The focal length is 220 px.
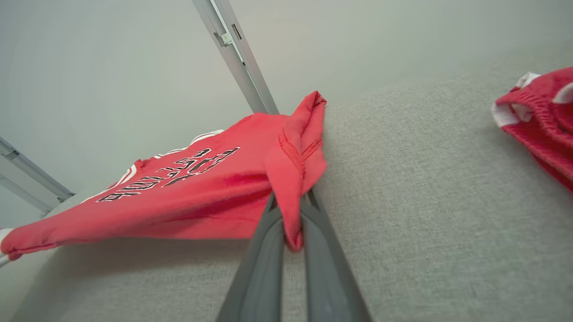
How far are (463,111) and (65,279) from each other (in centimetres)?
47.0

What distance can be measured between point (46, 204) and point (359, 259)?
131.2cm

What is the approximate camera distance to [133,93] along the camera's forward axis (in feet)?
2.134

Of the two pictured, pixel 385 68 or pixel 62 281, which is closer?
pixel 62 281

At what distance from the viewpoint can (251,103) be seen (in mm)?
654

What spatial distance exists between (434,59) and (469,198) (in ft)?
1.752

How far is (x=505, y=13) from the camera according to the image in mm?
459

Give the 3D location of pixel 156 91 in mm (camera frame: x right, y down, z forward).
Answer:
(-385, -201, 644)

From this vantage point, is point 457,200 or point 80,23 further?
point 80,23

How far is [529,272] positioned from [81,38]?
895 millimetres

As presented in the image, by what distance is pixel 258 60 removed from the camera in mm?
566

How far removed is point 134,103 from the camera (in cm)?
67.1

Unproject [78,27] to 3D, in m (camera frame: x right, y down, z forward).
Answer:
(-0.540, -0.344, 0.541)

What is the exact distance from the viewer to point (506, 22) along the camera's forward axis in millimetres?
468

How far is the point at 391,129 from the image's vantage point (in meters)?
0.226

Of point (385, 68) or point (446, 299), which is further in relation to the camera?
point (385, 68)

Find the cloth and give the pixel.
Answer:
(292, 152)

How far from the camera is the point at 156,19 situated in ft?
1.727
